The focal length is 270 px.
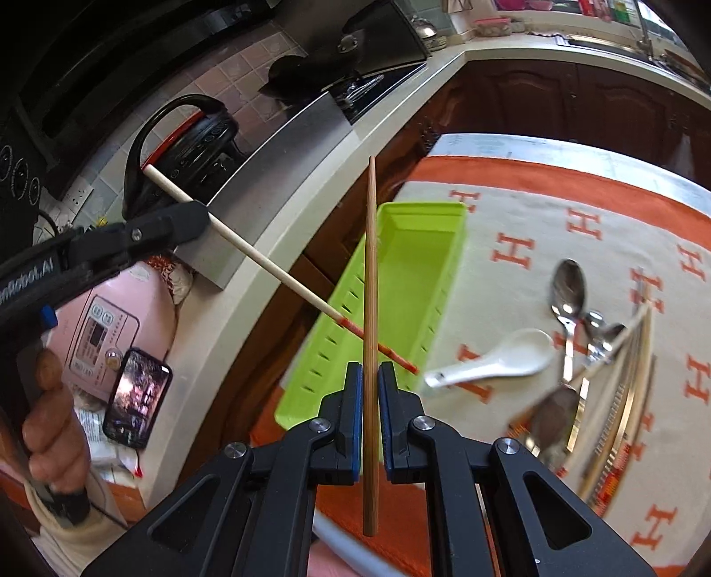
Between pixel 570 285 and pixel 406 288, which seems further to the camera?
pixel 406 288

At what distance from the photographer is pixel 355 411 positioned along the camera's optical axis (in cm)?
8.7

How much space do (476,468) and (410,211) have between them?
0.331m

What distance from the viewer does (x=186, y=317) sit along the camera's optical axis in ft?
1.230

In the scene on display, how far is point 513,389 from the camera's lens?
222mm

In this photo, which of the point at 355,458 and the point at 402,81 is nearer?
the point at 355,458

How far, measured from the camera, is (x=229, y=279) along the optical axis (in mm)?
337

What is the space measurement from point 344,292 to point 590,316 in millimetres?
274

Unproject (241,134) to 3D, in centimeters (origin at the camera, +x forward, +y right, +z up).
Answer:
(68.5, -40.8, 55.1)

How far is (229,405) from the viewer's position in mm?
332

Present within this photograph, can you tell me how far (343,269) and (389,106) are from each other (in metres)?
0.342

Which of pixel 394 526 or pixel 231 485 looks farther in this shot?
pixel 394 526

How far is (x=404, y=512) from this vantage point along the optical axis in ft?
0.674

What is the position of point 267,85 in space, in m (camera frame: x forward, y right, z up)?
(0.479, -0.249, 0.543)

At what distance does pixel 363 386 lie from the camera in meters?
0.114

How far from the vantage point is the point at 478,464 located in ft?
0.216

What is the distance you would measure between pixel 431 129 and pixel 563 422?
622 millimetres

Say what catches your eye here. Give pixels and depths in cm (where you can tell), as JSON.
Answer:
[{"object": "white ceramic spoon", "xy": [493, 362], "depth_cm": 23.2}, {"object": "orange-bordered H-pattern cloth", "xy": [577, 209], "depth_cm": 26.6}, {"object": "brown bamboo chopstick", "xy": [371, 275], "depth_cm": 14.8}, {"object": "tray", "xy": [413, 266], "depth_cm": 33.9}, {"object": "phone", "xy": [137, 400]}]
